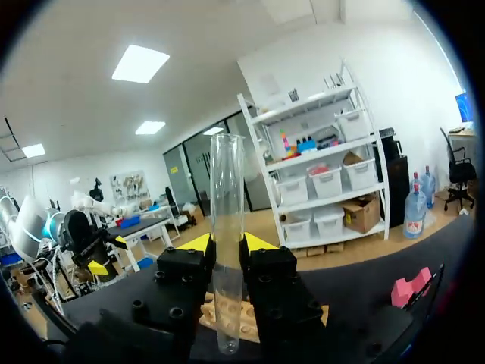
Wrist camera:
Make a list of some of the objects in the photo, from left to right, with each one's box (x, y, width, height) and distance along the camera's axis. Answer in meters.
- white metal shelf: [250, 84, 105, 41], 1.207 m
- white metal shelf: [266, 136, 110, 36], 1.262 m
- white plastic bin: [277, 175, 31, 31], 1.386 m
- white metal shelf: [277, 183, 108, 31], 1.103 m
- white plastic bin: [283, 216, 28, 25], 1.436 m
- white metal shelf: [284, 218, 101, 31], 1.154 m
- white plastic bin: [309, 167, 33, 32], 1.201 m
- white plastic bin: [314, 205, 30, 33], 1.236 m
- white plastic bin: [336, 113, 33, 29], 0.982 m
- cardboard box: [341, 193, 39, 41], 1.036 m
- white plastic bin: [343, 158, 35, 32], 1.012 m

